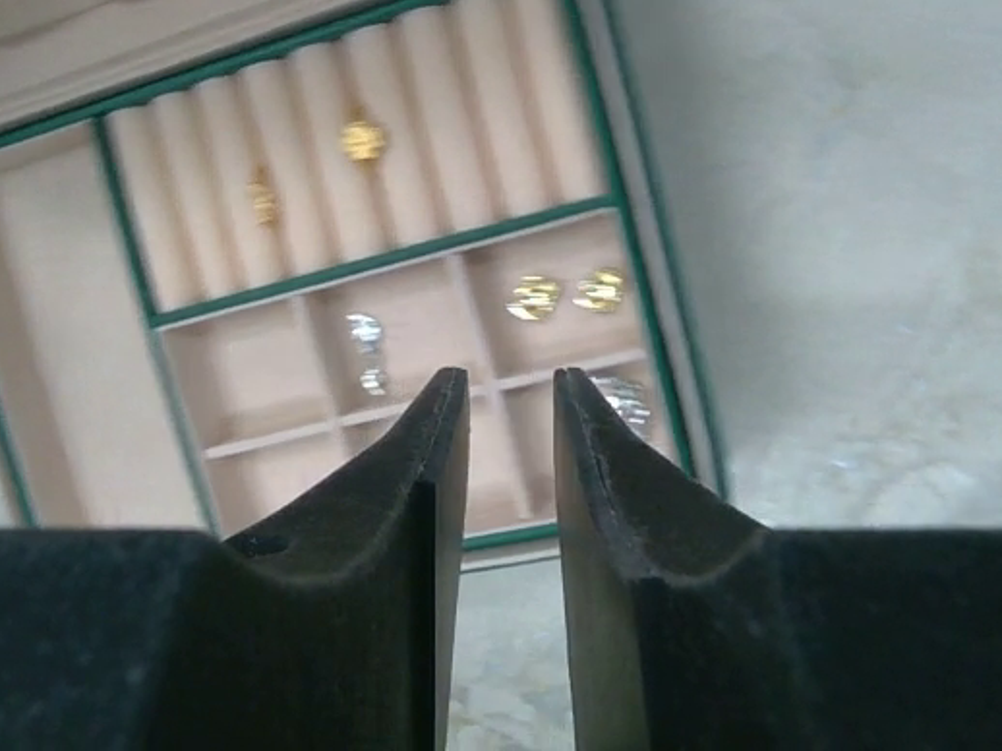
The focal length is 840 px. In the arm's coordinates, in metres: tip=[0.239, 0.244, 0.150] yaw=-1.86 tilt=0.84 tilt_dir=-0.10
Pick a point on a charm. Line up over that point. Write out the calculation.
Charm: pixel (534, 300)
Spot straight below the gripper: (583, 327)
Offset right in the picture ≈ -0.014 m
Offset up in the picture ≈ 0.007 m
Picture right, in the arm's axes = (cos(yaw), sin(yaw)) = (cos(-1.86), sin(-1.86)) = (-0.285, -0.958)
Picture up, in the arm's axes = (-sin(yaw), cos(yaw)) = (0.958, -0.285)
Move = offset right × picture right + offset up × picture up = -0.014 × (-0.285, -0.958) + 0.007 × (0.958, -0.285) = (0.011, 0.011) m
Target = tip + move = (0.239, 0.244) + (0.011, 0.011) = (0.250, 0.255) m
Length of the move = √(0.011² + 0.011²) = 0.016 m
Lined up before moving (within 0.02 m)? 0.016 < 0.02, so yes
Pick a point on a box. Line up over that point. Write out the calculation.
Box: pixel (283, 188)
Spot straight below the gripper: (583, 327)
Offset right in the picture ≈ -0.085 m
Offset up in the picture ≈ 0.040 m
Picture right, in the arm's axes = (cos(yaw), sin(yaw)) = (cos(-1.86), sin(-1.86)) = (-0.285, -0.958)
Picture up, in the arm's axes = (-sin(yaw), cos(yaw)) = (0.958, -0.285)
Move = offset right × picture right + offset up × picture up = -0.085 × (-0.285, -0.958) + 0.040 × (0.958, -0.285) = (0.063, 0.070) m
Target = tip + move = (0.239, 0.244) + (0.063, 0.070) = (0.302, 0.314) m
Length of the move = √(0.063² + 0.070²) = 0.094 m
Lined up before moving (within 0.02 m)? 0.094 ≥ 0.02, so no
